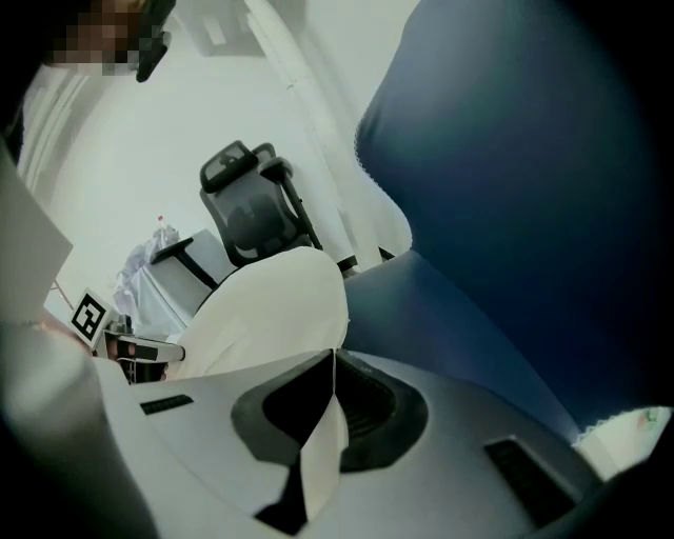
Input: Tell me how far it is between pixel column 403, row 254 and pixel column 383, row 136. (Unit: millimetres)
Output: 206 millimetres.
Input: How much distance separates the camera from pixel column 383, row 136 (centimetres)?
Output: 18.2 centimetres.
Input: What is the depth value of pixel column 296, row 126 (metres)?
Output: 0.713 metres.
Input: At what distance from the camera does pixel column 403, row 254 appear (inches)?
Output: 11.7 inches.
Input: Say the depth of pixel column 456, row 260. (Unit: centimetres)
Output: 18.1 centimetres.
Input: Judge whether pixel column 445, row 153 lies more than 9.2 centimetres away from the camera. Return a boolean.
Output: True
